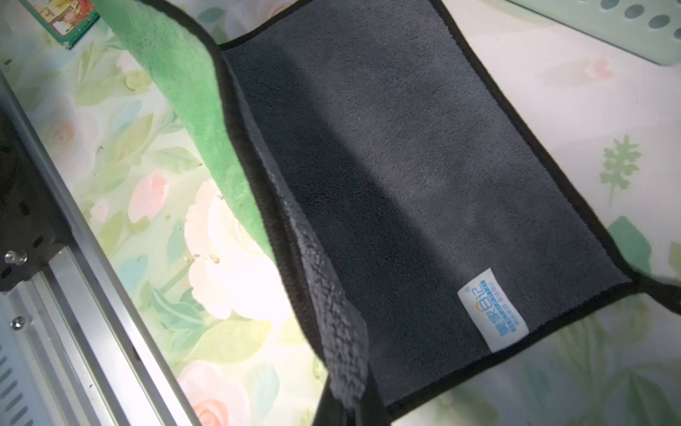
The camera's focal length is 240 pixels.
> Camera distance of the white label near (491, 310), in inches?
6.1 inches.
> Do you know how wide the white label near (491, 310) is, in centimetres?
2.6 centimetres.
